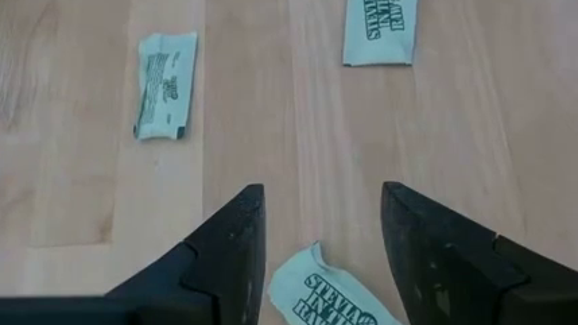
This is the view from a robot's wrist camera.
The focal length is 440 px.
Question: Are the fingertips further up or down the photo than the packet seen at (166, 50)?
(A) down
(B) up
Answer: A

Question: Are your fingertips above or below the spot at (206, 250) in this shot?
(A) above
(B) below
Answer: A

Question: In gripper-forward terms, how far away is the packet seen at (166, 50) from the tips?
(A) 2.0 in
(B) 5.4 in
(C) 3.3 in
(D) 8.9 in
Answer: B

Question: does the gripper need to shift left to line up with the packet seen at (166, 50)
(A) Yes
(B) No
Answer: A

